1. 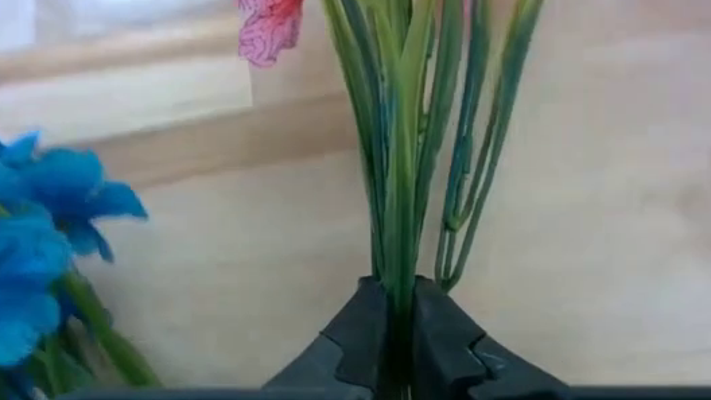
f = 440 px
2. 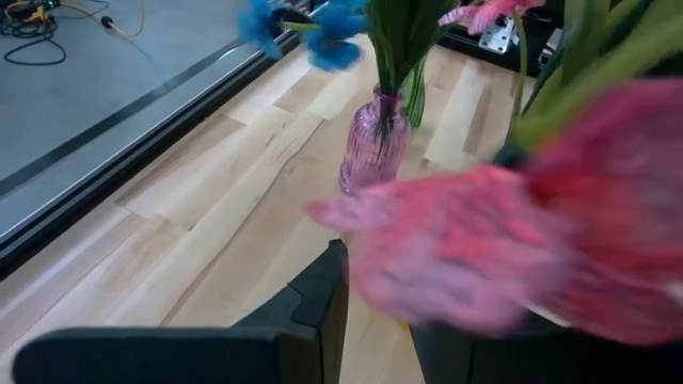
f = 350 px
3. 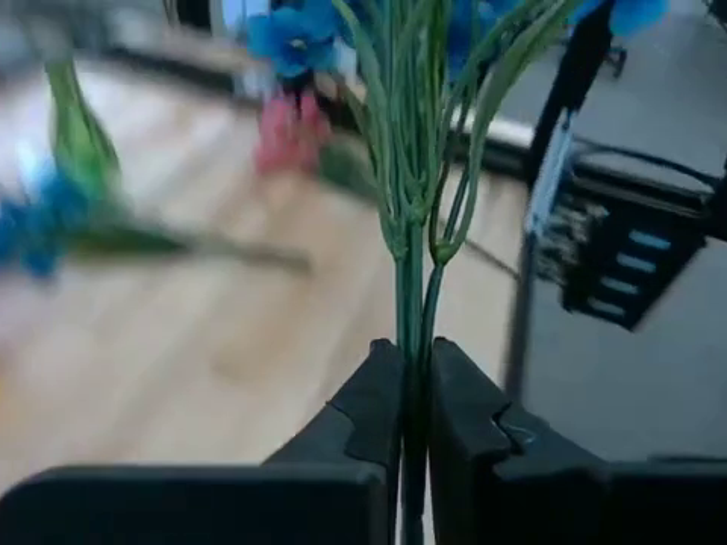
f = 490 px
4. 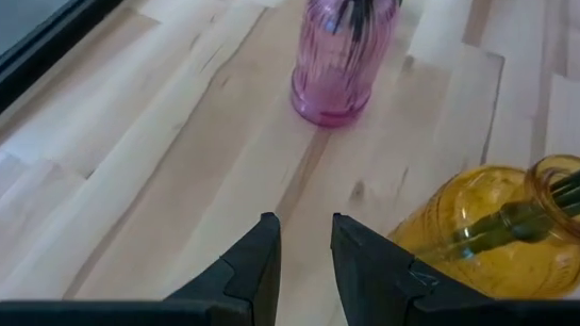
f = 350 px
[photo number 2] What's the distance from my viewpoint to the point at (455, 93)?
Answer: 0.556 metres
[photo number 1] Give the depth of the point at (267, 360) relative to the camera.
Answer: 0.137 metres
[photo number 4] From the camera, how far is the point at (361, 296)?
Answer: 0.080 metres
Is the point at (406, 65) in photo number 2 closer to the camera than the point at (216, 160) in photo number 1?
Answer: no
